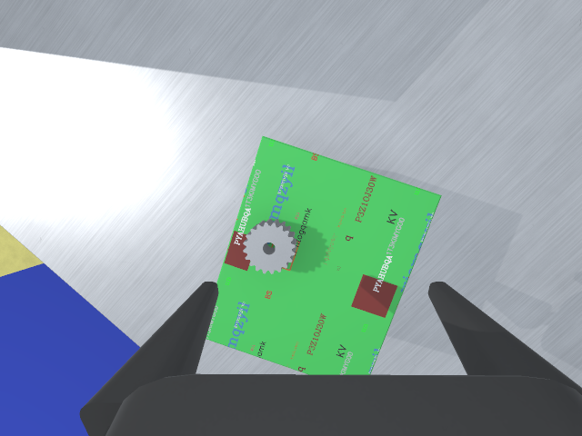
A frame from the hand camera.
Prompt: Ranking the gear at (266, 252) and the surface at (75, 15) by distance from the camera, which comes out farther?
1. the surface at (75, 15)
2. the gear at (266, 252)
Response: 1

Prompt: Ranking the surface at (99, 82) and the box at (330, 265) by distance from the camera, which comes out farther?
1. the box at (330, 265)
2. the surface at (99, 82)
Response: 2

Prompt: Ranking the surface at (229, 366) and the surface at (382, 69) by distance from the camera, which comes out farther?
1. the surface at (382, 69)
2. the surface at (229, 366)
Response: 2

